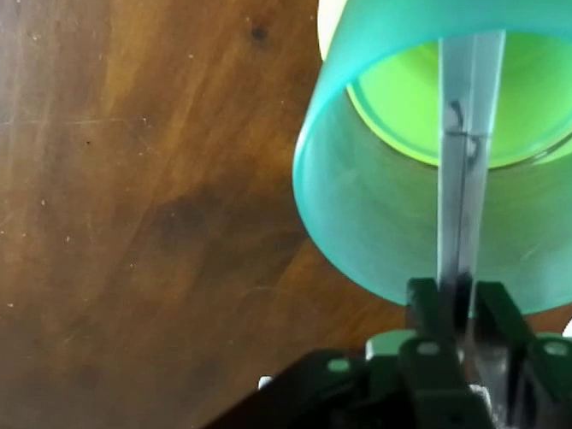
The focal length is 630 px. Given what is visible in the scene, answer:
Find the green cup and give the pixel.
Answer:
[359, 202]

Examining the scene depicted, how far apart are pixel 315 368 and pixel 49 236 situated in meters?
0.332

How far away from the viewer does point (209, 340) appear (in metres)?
0.463

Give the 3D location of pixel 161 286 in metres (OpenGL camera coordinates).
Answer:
(-0.082, -0.049, -0.426)

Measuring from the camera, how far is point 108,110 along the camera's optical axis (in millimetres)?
331

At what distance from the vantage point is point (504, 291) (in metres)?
0.151

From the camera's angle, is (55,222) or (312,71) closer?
(312,71)

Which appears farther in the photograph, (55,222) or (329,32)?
(55,222)

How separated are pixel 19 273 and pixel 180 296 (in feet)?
0.366

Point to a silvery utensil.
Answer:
(466, 151)

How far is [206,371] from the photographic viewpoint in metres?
0.496

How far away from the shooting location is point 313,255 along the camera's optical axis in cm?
37.7

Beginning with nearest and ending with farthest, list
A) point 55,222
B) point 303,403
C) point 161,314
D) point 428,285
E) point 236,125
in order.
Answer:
point 303,403, point 428,285, point 236,125, point 55,222, point 161,314

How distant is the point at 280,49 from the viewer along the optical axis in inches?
11.27

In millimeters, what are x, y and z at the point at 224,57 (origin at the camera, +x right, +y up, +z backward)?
(-27, 71, -296)

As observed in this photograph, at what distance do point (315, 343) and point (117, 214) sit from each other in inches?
6.32

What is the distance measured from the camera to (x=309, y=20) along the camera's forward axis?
27.5cm

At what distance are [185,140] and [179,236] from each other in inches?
2.97

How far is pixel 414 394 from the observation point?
4.05 inches
